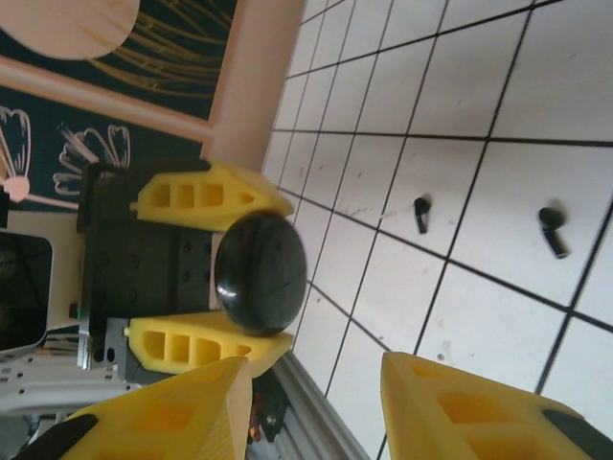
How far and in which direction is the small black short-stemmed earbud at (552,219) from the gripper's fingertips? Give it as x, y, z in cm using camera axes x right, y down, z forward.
(15.1, -4.3, 14.1)
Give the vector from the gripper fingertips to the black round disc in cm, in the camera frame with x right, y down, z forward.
(-1.8, -2.4, 4.2)
